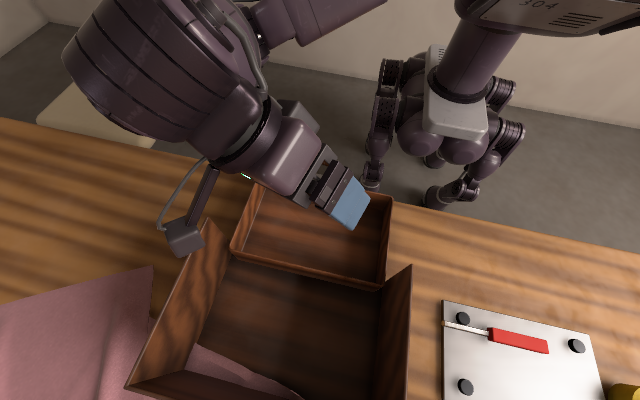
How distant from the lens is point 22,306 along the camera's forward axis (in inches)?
14.74

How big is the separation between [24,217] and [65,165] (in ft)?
0.37

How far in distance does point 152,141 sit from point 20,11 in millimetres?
1913

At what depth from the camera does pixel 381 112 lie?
0.87 m

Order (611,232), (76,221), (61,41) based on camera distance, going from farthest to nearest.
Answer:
1. (61,41)
2. (611,232)
3. (76,221)

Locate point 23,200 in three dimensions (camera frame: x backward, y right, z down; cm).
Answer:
(-45.5, -53.5, 0.1)

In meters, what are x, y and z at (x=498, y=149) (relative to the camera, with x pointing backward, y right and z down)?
(-0.922, 0.654, -0.185)

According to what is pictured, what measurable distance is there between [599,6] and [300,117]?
0.56 metres

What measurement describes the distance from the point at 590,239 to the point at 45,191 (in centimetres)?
201.9

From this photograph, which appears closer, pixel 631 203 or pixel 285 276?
pixel 285 276

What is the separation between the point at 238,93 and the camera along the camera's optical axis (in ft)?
0.54

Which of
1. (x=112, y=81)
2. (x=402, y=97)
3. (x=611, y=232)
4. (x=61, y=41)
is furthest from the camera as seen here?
(x=61, y=41)

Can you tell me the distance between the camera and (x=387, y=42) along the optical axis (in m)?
1.52

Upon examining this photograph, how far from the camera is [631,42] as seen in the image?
1.26m

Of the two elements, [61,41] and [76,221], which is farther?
[61,41]

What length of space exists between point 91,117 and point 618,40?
8.188 feet

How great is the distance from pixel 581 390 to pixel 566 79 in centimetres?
183.7

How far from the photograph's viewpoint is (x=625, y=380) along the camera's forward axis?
36.1 cm

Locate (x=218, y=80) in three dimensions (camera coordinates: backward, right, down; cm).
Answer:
(-14.1, -5.7, -6.7)

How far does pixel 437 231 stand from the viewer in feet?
1.50

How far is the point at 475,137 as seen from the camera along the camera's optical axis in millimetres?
769

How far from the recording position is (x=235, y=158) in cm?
17.5

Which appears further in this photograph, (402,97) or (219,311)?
(402,97)
